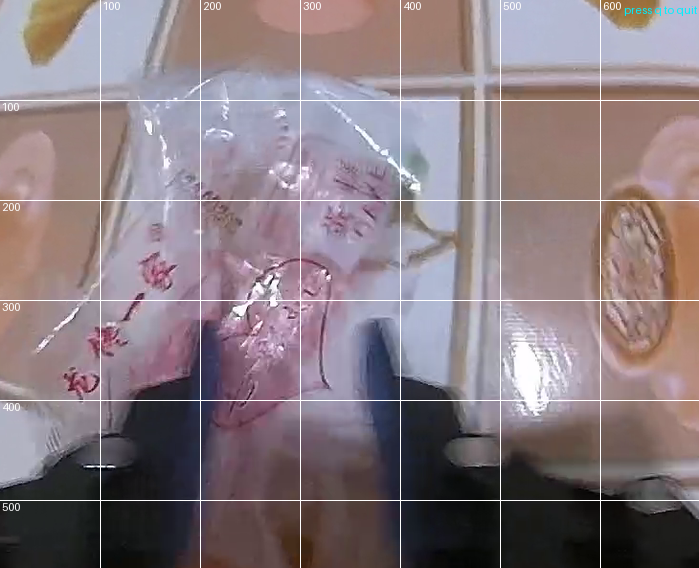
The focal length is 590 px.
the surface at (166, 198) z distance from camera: 15 centimeters.
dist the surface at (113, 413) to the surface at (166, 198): 6 centimeters.
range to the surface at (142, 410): 10 centimeters.
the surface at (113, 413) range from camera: 14 centimeters.
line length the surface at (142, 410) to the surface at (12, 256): 10 centimeters.
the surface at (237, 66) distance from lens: 17 centimeters.
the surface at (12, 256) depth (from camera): 17 centimeters.
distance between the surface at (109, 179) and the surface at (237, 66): 5 centimeters.
